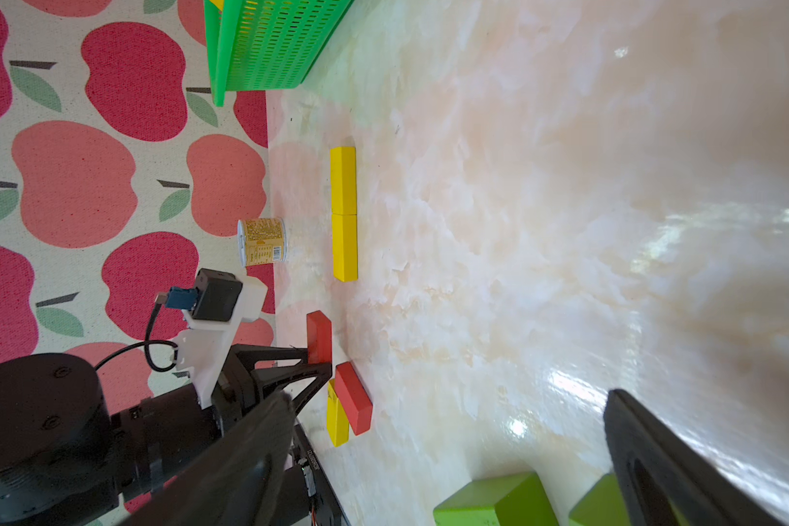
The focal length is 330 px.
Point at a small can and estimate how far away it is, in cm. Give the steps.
Location: (261, 241)
Edges: (260, 218), (265, 264)
Size in the image = √((265 - 260)² + (264 - 218)²) = 46 px
Physical size ≈ 7.4 cm
Depth = focal length × physical size / size in the image = 330 × 7.4 / 46 = 53.1 cm
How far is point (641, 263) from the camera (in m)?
0.118
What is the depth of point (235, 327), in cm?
25.6
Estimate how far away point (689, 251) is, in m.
0.106
